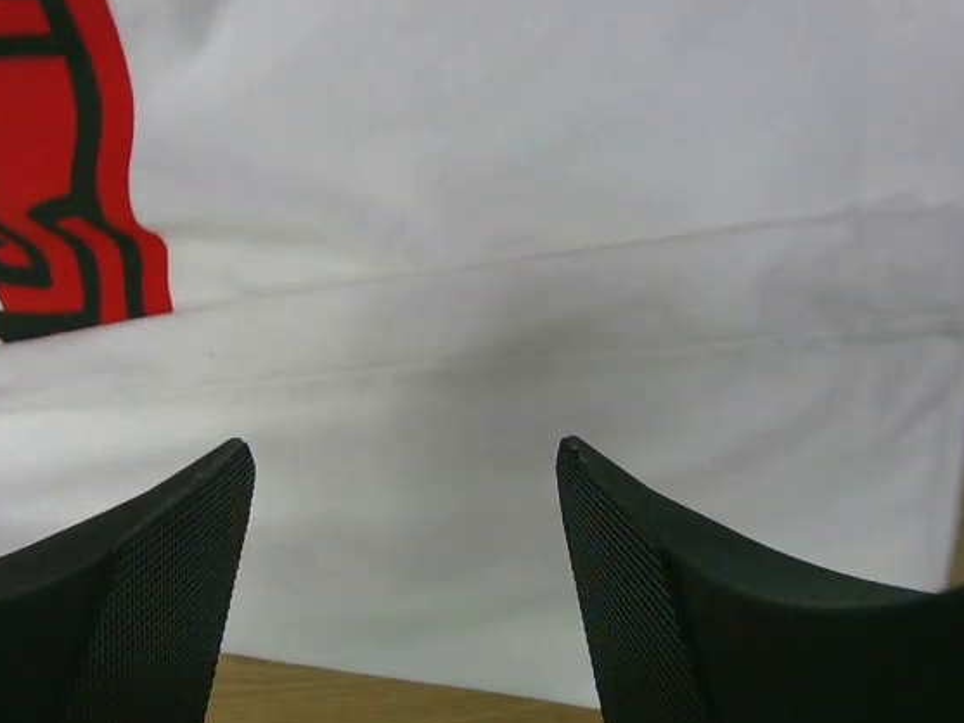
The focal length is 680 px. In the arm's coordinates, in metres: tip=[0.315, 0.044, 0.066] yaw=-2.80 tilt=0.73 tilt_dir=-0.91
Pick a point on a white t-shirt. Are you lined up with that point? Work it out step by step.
White t-shirt: at (461, 204)
Going straight down, the gripper lands at: (457, 398)
Gap right in the picture ≈ 0.002 m
Gap up in the picture ≈ 0.056 m
Picture right, in the arm's axes = (cos(yaw), sin(yaw)) = (cos(-2.80), sin(-2.80)) = (-0.942, -0.335)
Picture up, in the arm's axes = (-sin(yaw), cos(yaw)) = (0.335, -0.942)
Move = gap right × picture right + gap up × picture up = 0.002 × (-0.942, -0.335) + 0.056 × (0.335, -0.942) = (0.017, -0.053) m
Target = tip + move = (0.315, 0.044) + (0.017, -0.053) = (0.332, -0.009) m
Distance to move = √(0.017² + (-0.053)²) = 0.056 m
Lined up (within 0.02 m)? 0.056 ≥ 0.02, so no
